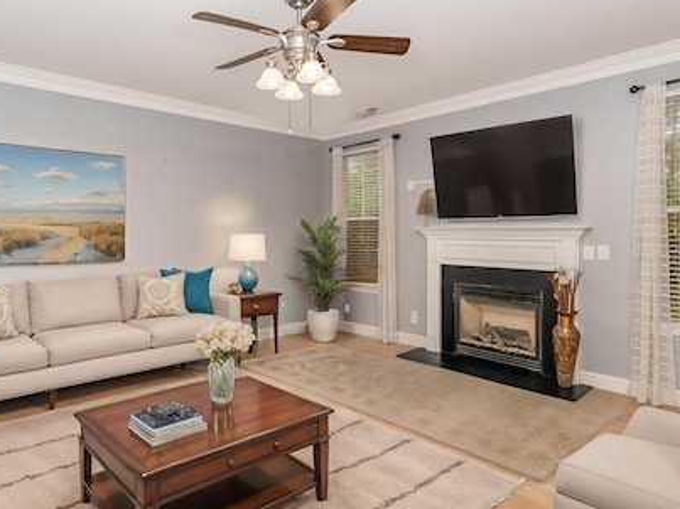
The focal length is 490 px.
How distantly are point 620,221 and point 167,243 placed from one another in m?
4.13

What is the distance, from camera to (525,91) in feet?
15.0

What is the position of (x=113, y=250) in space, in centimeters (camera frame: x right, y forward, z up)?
(-218, 455, 5)

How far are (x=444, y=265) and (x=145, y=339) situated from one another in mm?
3040

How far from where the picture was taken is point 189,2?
2.80 metres

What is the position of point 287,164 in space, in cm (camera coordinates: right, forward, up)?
(-67, 609, 114)

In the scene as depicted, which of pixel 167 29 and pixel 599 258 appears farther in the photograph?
pixel 599 258

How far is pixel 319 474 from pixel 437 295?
3.16 m

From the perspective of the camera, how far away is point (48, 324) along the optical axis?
153 inches

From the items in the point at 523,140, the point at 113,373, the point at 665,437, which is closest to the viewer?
the point at 665,437

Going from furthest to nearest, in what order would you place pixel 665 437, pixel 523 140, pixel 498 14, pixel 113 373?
pixel 523 140
pixel 113 373
pixel 498 14
pixel 665 437

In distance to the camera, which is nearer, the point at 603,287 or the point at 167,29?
the point at 167,29

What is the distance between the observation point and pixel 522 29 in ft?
11.1

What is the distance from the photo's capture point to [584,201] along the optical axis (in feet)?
14.3

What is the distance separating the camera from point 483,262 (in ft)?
16.2

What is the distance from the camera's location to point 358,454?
9.69ft

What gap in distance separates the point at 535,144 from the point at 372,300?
8.58 ft

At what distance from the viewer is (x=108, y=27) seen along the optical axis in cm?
311

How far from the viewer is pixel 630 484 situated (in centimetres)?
184

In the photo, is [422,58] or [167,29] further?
[422,58]

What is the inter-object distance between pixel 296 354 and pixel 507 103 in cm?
324

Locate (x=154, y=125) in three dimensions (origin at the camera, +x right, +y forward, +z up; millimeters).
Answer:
(-1898, 4809, 1320)

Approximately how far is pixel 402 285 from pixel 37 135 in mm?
4000
